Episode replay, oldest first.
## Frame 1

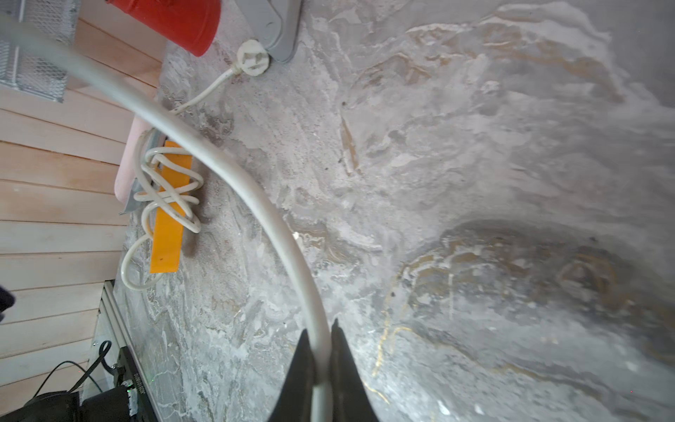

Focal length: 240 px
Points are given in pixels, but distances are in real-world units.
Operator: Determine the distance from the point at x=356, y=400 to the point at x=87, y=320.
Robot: around 83.3 centimetres
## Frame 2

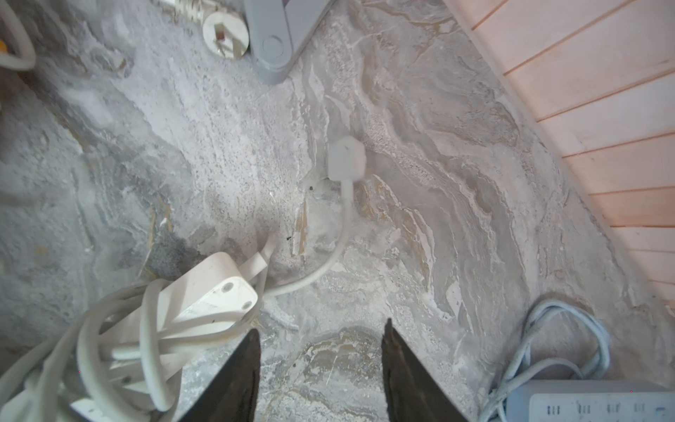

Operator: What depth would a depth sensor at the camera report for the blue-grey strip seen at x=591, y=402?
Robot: around 25.2 centimetres
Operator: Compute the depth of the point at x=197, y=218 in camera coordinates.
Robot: around 19.6 centimetres
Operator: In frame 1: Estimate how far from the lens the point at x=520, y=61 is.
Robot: around 13.7 centimetres
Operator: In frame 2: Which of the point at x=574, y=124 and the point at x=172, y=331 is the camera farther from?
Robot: the point at x=574, y=124
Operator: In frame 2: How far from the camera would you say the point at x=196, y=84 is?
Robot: around 19.7 centimetres
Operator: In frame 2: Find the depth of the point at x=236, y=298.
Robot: around 14.5 centimetres
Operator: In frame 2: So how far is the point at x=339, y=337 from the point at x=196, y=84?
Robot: around 24.5 centimetres
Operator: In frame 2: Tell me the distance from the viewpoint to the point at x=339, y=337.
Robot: around 22.4 centimetres
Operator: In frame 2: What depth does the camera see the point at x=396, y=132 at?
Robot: around 24.2 centimetres
